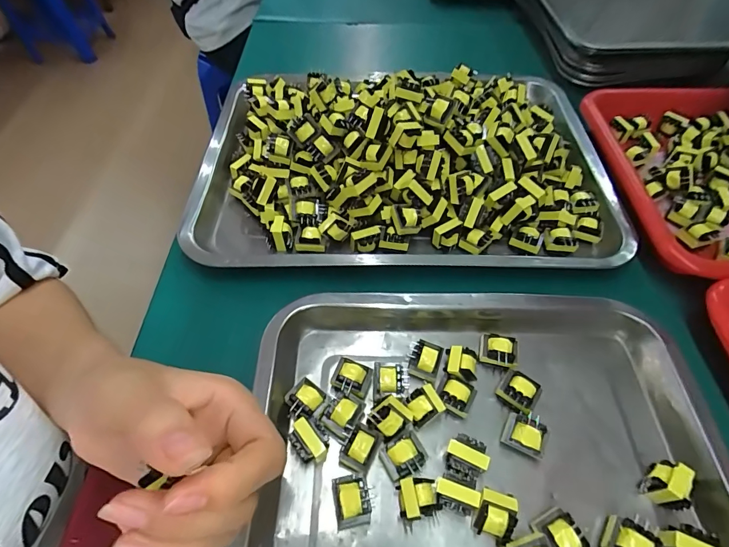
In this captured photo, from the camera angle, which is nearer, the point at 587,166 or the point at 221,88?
the point at 587,166

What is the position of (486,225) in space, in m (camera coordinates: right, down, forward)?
(0.106, -0.041, 0.338)

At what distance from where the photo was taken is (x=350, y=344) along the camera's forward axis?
293 mm

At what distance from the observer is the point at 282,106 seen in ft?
1.222

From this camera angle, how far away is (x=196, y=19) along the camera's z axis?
1.065 metres

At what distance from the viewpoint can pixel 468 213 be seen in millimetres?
322

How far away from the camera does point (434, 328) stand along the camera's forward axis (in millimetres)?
293

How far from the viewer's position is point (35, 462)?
224 millimetres

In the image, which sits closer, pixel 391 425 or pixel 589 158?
pixel 391 425

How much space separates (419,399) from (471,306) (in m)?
0.082

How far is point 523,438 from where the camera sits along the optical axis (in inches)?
9.36

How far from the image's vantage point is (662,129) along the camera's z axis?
0.426m

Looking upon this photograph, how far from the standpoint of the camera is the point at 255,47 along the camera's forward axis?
25.19 inches

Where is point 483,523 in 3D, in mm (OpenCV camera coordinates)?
(66, 138, 215)

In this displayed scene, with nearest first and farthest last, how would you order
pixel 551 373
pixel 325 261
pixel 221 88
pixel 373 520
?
pixel 373 520 < pixel 551 373 < pixel 325 261 < pixel 221 88

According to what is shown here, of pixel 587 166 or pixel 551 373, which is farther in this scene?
pixel 587 166

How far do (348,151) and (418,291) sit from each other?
14.2 cm

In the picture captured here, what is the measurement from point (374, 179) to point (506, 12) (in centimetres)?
47.8

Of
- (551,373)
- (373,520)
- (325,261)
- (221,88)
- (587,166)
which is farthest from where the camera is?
(221,88)

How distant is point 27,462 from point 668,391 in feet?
1.286

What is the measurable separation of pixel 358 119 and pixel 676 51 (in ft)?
1.297

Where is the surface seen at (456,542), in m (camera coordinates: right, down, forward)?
(0.053, 0.154, 0.224)

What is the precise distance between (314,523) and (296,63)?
0.646 m
